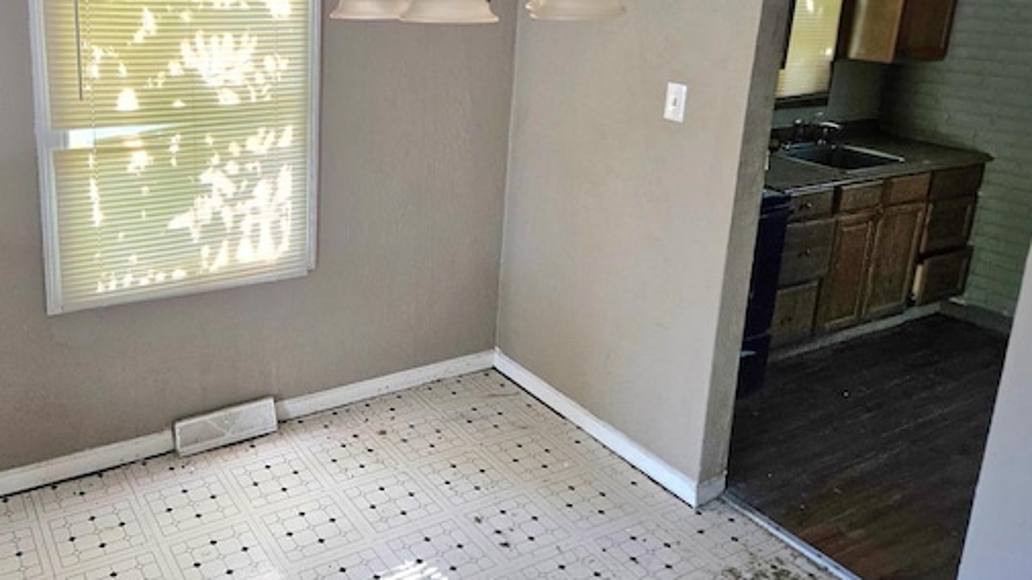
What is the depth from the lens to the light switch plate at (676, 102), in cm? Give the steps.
Opposite edges: (678, 82), (672, 122)
True size parallel to the image plane ≈ 12.9 cm
Apparent size = √((678 − 672)² + (122 − 82)²) = 40 px
Focal length ≈ 860 px
Distance from the camera = focal length × true size / apparent size = 860 × 12.9 / 40 = 277.4 cm
